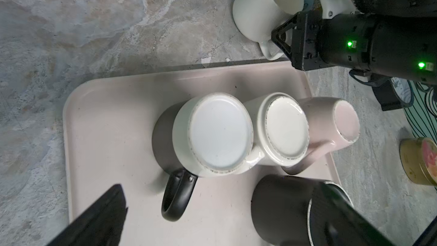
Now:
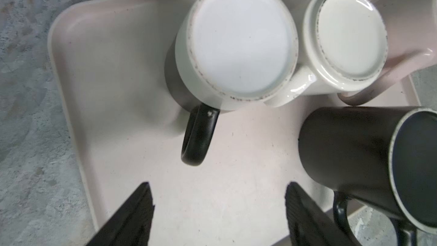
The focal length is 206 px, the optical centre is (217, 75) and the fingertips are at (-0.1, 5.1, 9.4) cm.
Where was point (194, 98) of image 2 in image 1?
[180, 166]
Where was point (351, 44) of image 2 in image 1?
[287, 133]
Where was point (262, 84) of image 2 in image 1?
[231, 161]
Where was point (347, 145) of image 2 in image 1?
[285, 207]
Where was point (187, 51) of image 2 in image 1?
[187, 137]
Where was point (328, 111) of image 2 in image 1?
[273, 178]
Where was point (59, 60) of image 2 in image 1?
[68, 124]
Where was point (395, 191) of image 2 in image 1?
[312, 245]
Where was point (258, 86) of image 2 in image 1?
[228, 163]
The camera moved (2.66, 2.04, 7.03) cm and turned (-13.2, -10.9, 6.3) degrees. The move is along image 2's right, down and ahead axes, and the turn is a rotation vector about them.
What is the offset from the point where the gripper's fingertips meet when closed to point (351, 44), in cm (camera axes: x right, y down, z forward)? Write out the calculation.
Match in image 1: (287, 133)
Lens distortion: small, but non-square pixels can throw off triangulation
Estimated depth ≈ 16.1 cm
Right of the camera = (x − centre x) × depth ÷ focal length = (351 − 217) × 16.1 ÷ 206 = 10.5 cm
Down from the camera = (y − centre y) × depth ÷ focal length = (44 − 75) × 16.1 ÷ 206 = -2.4 cm
Offset = (right, down, depth) − fingertips = (10.5, -2.4, 16.1) − (-0.1, 5.1, 9.4) = (10.6, -7.5, 6.7) cm
Between the fingers? no
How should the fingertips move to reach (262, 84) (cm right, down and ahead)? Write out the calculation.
Match in image 1: (231, 161)
Lens distortion: small, but non-square pixels can throw off triangulation
Estimated depth ≈ 11.6 cm
Right of the camera = (x − centre x) × depth ÷ focal length = (262 − 217) × 11.6 ÷ 206 = 2.5 cm
Down from the camera = (y − centre y) × depth ÷ focal length = (84 − 75) × 11.6 ÷ 206 = 0.5 cm
Offset = (right, down, depth) − fingertips = (2.5, 0.5, 11.6) − (-0.1, 5.1, 9.4) = (2.6, -4.6, 2.2) cm
Between the fingers? no
